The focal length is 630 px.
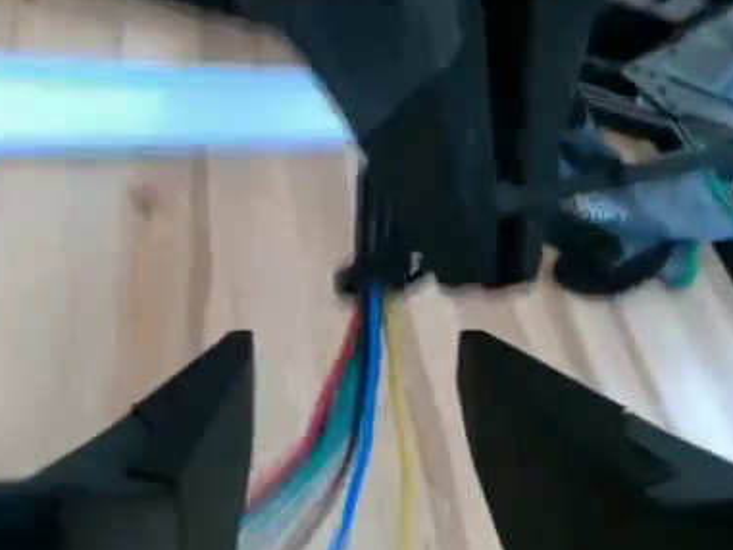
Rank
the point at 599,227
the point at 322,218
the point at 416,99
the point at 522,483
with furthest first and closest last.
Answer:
the point at 599,227, the point at 322,218, the point at 416,99, the point at 522,483

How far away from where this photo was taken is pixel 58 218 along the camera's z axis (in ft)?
0.80

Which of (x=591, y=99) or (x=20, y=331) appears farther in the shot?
(x=591, y=99)

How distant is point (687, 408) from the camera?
379mm

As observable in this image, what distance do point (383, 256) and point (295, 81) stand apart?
0.26 meters

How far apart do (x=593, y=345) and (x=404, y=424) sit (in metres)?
0.15

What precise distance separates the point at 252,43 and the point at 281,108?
5.3 centimetres

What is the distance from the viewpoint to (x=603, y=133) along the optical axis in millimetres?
502

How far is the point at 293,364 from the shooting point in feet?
0.87

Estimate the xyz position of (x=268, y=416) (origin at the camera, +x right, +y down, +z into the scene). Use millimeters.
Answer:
(-39, 56, 246)

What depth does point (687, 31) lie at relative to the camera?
7.42 inches

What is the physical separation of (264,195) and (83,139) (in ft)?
0.29

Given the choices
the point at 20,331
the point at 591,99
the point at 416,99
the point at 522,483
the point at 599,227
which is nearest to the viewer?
the point at 522,483

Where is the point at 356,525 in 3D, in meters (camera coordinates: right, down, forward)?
(-0.004, 0.095, 0.240)

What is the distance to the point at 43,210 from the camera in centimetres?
24.3

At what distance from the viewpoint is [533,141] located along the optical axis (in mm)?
111

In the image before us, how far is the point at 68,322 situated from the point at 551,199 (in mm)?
185

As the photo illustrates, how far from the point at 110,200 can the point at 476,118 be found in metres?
0.20

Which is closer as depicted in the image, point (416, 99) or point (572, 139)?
point (416, 99)

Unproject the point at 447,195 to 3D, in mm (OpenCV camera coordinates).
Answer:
(14, -14, 113)

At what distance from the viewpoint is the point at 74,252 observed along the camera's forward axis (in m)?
0.24

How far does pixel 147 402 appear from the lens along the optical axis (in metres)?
0.07

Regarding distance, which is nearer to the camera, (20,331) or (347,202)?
(20,331)
